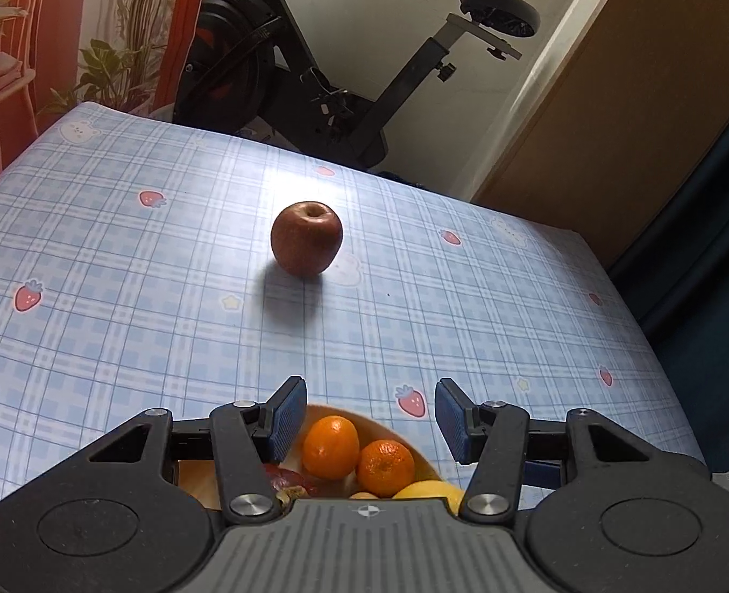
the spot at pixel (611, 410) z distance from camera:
14.5 in.
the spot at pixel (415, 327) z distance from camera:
13.6 in.
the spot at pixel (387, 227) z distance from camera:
16.9 in.
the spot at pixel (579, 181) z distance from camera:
25.0 in.
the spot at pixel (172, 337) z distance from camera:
9.8 in.
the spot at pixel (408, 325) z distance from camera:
13.5 in.
